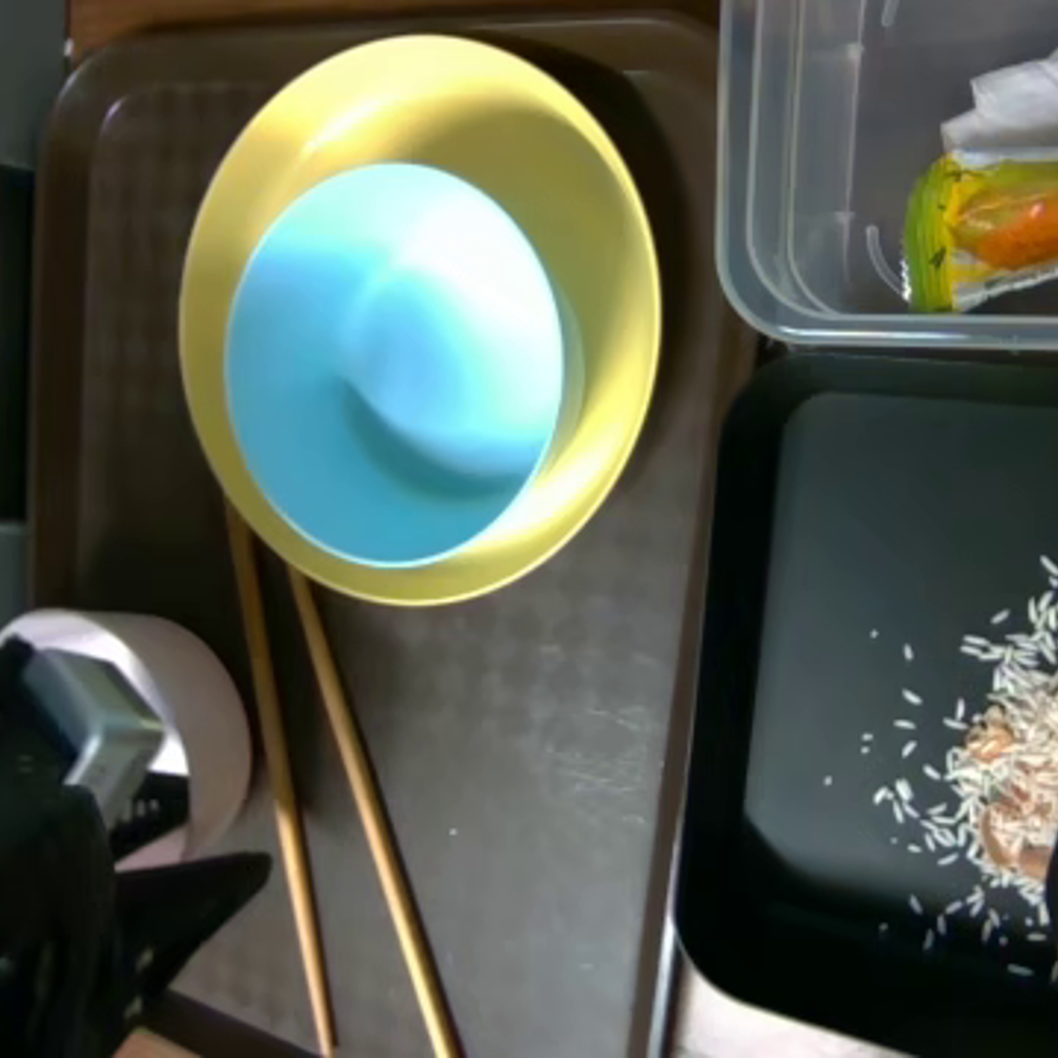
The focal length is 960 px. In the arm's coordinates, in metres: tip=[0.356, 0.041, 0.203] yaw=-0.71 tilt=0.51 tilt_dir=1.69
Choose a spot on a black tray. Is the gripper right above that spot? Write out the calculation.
Black tray: at (918, 471)
Spot straight below the gripper: (834, 581)
Gap right in the picture ≈ 0.023 m
Gap up in the picture ≈ 0.034 m
Picture right, in the arm's axes = (cos(yaw), sin(yaw)) = (cos(-0.71), sin(-0.71)) = (0.758, -0.652)
Picture up, in the arm's axes = (-sin(yaw), cos(yaw)) = (0.652, 0.758)
Move = gap right × picture right + gap up × picture up = 0.023 × (0.758, -0.652) + 0.034 × (0.652, 0.758) = (0.040, 0.011) m
New position = tip + move = (0.356, 0.041) + (0.040, 0.011) = (0.396, 0.052) m
Length of the move = √(0.040² + 0.011²) = 0.041 m
Lined up (within 0.02 m)? 0.041 ≥ 0.02, so no
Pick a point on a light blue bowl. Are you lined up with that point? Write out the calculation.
Light blue bowl: at (395, 333)
Spot straight below the gripper: (834, 581)
Gap right in the picture ≈ -0.151 m
Gap up in the picture ≈ 0.080 m
Picture right, in the arm's axes = (cos(yaw), sin(yaw)) = (cos(-0.71), sin(-0.71)) = (0.758, -0.652)
Picture up, in the arm's axes = (-sin(yaw), cos(yaw)) = (0.652, 0.758)
Move = gap right × picture right + gap up × picture up = -0.151 × (0.758, -0.652) + 0.080 × (0.652, 0.758) = (-0.062, 0.159) m
New position = tip + move = (0.356, 0.041) + (-0.062, 0.159) = (0.294, 0.200) m
Length of the move = √((-0.062)² + 0.159²) = 0.171 m
Lined up (within 0.02 m)? 0.171 ≥ 0.02, so no
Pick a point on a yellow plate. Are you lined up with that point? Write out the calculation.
Yellow plate: at (436, 101)
Spot straight below the gripper: (834, 581)
Gap right in the picture ≈ -0.131 m
Gap up in the picture ≈ 0.154 m
Picture right, in the arm's axes = (cos(yaw), sin(yaw)) = (cos(-0.71), sin(-0.71)) = (0.758, -0.652)
Picture up, in the arm's axes = (-sin(yaw), cos(yaw)) = (0.652, 0.758)
Move = gap right × picture right + gap up × picture up = -0.131 × (0.758, -0.652) + 0.154 × (0.652, 0.758) = (0.001, 0.202) m
New position = tip + move = (0.356, 0.041) + (0.001, 0.202) = (0.357, 0.243) m
Length of the move = √(0.001² + 0.202²) = 0.202 m
Lined up (within 0.02 m)? 0.202 ≥ 0.02, so no
